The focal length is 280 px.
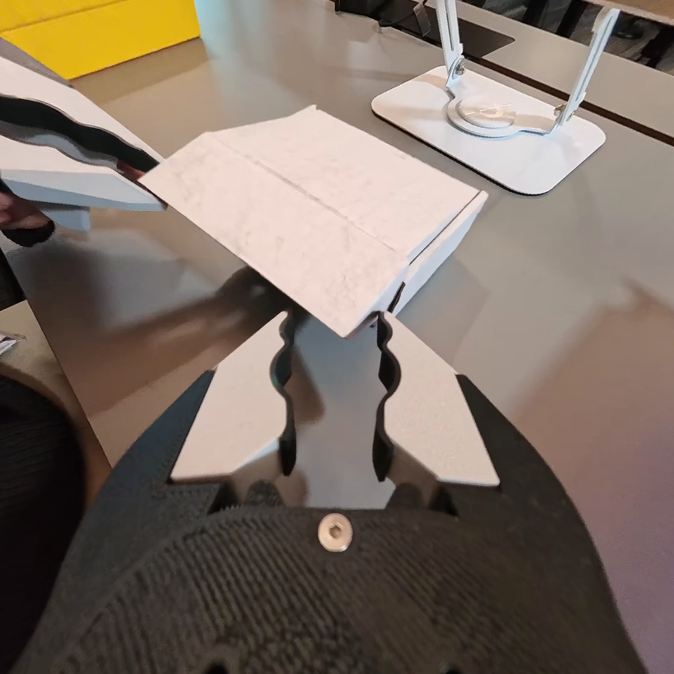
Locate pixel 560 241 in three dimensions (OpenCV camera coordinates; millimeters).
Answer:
(192, -82, 242)

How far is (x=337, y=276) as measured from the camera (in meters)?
0.137

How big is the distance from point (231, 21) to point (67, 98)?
1.530 ft

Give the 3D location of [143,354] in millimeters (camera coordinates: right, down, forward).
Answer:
(-130, 11, 190)

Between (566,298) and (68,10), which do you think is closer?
(566,298)

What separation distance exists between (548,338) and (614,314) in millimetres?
60

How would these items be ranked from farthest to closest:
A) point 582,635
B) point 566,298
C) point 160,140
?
point 160,140 > point 566,298 > point 582,635

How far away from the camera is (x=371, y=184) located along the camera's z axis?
0.171 meters

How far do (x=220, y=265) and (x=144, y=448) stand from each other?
0.603 ft

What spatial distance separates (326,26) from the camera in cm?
44.0

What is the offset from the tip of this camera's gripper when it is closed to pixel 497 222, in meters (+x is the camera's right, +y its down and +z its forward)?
(0.143, -0.088, 0.099)

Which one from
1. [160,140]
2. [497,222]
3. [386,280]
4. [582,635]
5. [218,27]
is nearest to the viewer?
[582,635]

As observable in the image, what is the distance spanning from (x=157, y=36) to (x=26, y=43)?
0.482ft

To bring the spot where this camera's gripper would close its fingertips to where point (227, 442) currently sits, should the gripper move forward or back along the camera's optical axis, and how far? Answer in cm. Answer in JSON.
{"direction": "back", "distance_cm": 8.3}

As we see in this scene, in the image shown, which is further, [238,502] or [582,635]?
[238,502]

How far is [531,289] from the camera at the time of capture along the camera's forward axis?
0.719 ft

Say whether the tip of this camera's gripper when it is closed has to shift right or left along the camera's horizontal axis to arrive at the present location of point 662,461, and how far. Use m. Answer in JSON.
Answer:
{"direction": "right", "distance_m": 0.189}

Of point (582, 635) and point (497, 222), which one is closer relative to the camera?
point (582, 635)

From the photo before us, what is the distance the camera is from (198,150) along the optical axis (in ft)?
0.550

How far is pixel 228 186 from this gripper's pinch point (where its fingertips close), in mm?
91

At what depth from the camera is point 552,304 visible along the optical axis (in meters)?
0.213

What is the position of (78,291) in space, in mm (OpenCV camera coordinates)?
(-193, -34, 212)

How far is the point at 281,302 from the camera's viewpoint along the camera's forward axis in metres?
0.211

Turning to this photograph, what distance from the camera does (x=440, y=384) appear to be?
8.7 cm

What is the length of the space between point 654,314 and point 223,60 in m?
0.556

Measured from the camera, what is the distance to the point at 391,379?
0.337 ft

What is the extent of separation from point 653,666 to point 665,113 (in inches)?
20.84
